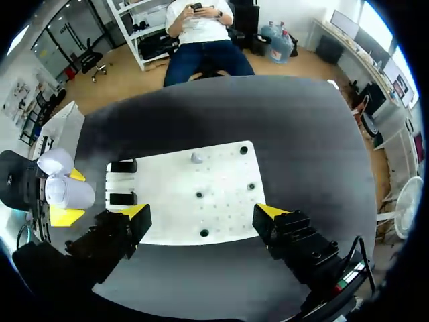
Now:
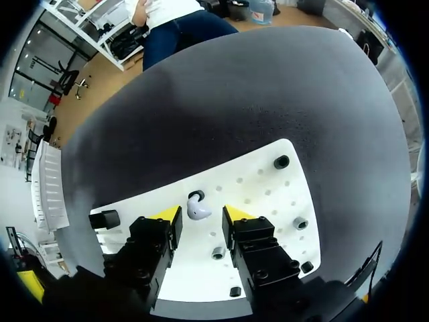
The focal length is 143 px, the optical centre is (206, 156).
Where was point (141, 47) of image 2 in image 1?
[166, 54]
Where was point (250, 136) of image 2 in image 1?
[230, 136]
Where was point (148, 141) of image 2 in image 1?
[172, 126]
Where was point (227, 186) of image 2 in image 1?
[212, 157]
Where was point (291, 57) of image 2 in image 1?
[270, 98]
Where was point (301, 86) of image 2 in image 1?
[270, 116]
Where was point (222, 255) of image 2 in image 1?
[201, 195]
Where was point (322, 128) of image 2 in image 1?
[276, 141]
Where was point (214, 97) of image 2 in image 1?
[216, 112]
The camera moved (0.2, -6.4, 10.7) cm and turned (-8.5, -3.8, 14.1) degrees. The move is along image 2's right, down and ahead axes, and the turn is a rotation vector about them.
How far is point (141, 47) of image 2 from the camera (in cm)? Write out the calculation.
Match in image 1: (166, 54)
Lens distortion: too large to triangulate
Estimated depth ~ 114.9 cm
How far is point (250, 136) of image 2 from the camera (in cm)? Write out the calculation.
Match in image 1: (230, 136)
Lens distortion: small
Corrected for the turn = (230, 136) rotated by (8.5, 3.8, -14.1) degrees = (232, 107)
Disparity in y = 107 - 136 = -29 px
Pixels from centre = 107 - 156 = -49 px
Depth = (focal length * move down - pixels from centre * move ahead) / disparity = (143 * (-6.4) - (-49) * 10.7) / (-29) = (-915.2 - (-524.3)) / (-29) = -390.9 / (-29) = 13.5 cm
